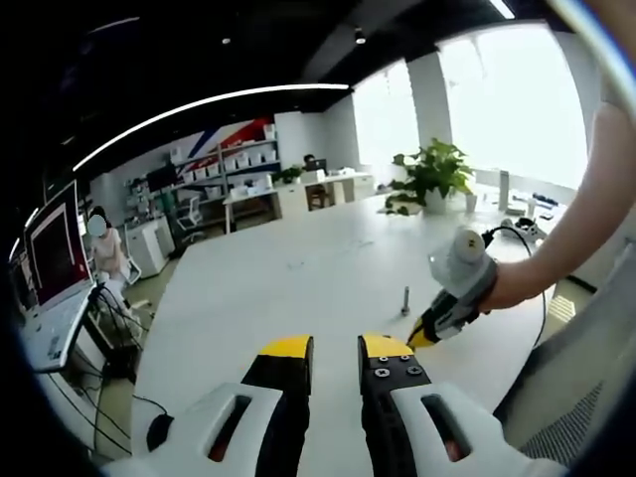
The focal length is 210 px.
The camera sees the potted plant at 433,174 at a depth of 83 centimetres.
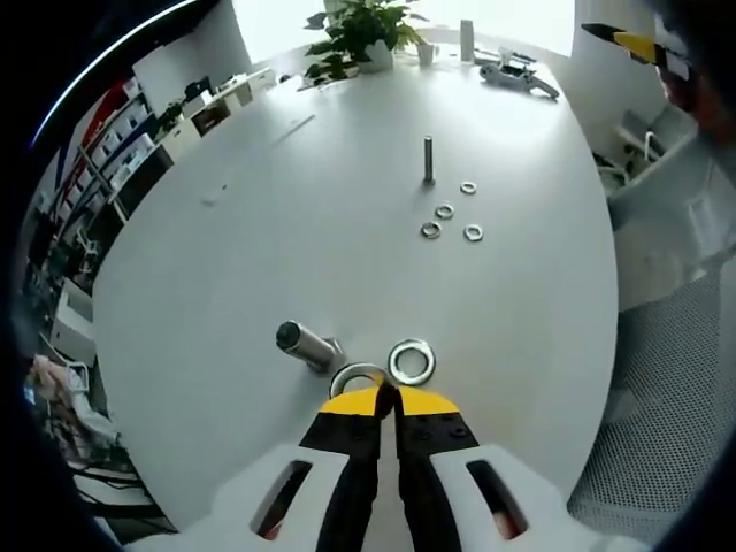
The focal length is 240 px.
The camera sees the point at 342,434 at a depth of 7 centimetres.
